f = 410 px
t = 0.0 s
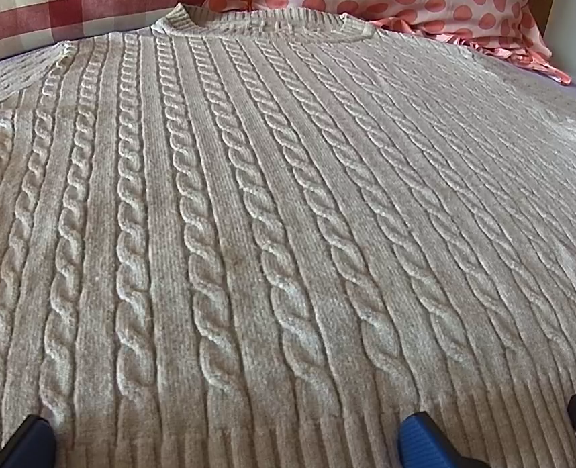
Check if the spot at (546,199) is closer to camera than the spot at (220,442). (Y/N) N
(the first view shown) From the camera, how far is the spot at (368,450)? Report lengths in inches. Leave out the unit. 4.1
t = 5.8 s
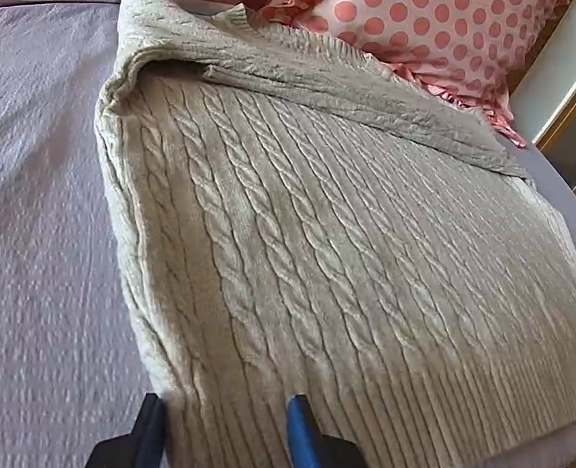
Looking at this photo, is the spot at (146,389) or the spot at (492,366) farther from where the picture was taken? spot at (492,366)
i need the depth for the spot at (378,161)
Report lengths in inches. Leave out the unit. 11.6
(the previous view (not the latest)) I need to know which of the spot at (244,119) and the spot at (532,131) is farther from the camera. spot at (532,131)
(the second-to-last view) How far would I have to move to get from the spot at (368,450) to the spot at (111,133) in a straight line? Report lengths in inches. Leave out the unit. 7.8
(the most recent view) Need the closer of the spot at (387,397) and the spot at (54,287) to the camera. spot at (54,287)
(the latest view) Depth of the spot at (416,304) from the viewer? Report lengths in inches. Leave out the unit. 7.9
